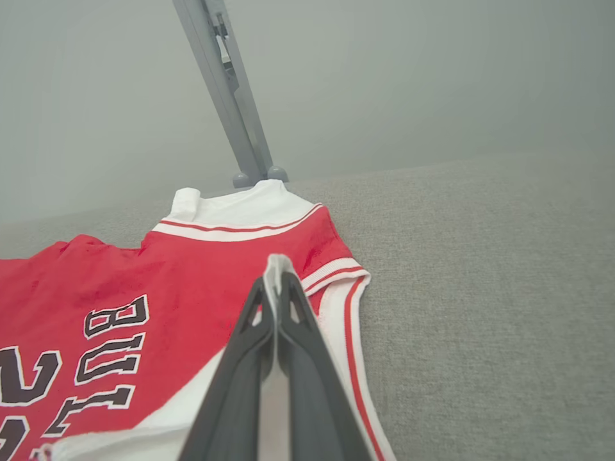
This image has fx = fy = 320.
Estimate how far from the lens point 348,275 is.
Approx. 19.7 cm.
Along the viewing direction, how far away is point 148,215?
Approx. 34.8 cm.
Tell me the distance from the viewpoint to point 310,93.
Approx. 54.6 cm.
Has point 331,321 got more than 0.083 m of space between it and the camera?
Yep.
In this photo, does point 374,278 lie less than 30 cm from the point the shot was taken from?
Yep.
